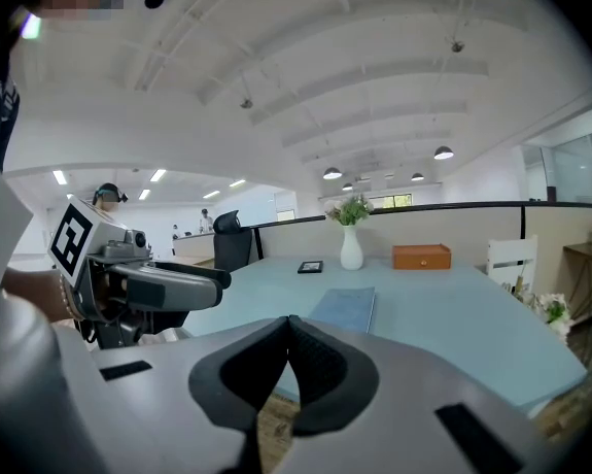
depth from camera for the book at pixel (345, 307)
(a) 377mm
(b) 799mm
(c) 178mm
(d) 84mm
a
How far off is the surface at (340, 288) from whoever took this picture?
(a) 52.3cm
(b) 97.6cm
a
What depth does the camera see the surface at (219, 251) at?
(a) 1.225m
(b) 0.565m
a
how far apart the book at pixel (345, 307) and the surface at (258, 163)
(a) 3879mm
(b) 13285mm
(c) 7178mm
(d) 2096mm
a
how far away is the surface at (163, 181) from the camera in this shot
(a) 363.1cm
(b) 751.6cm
a
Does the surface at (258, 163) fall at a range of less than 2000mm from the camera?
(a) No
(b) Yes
a
